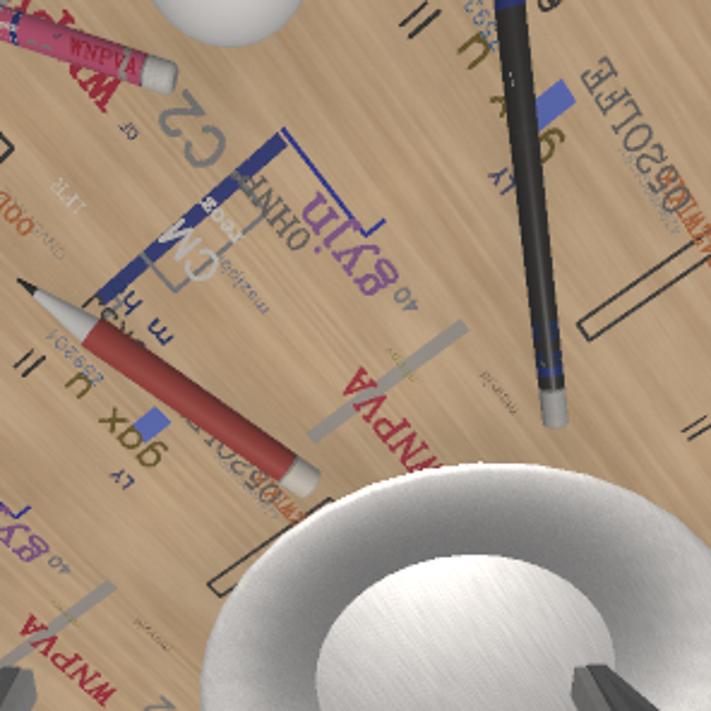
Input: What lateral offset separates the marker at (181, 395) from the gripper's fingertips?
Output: Left: 3.7 cm
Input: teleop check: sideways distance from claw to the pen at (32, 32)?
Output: Left: 7.1 cm
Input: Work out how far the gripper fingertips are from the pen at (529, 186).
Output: 14.5 cm
